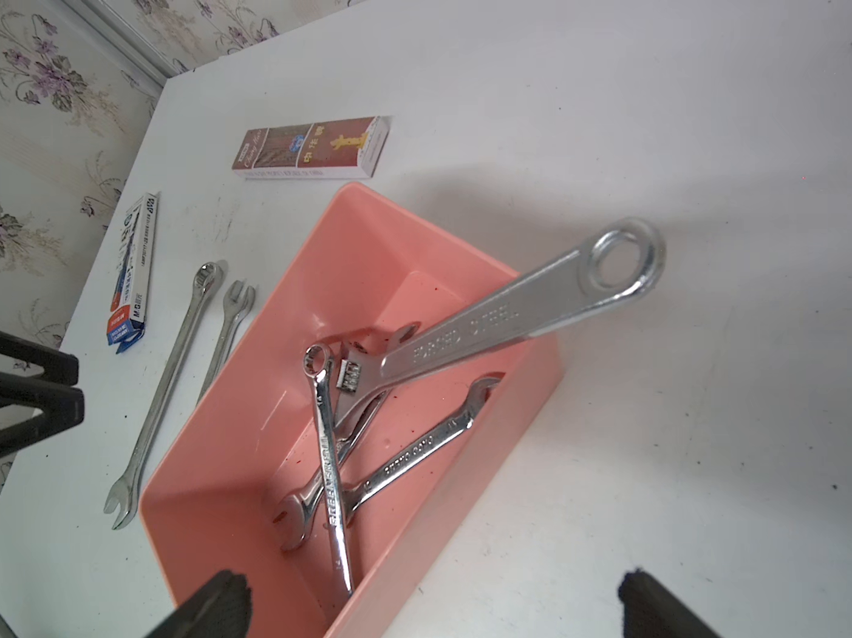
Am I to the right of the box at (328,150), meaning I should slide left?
Yes
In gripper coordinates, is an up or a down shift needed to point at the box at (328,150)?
Up
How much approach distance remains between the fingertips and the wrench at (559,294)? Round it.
8 cm
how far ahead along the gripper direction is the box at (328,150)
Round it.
36 cm
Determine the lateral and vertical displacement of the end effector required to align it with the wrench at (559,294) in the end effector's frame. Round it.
5 cm right; 4 cm up
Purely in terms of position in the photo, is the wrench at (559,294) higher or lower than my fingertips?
Higher
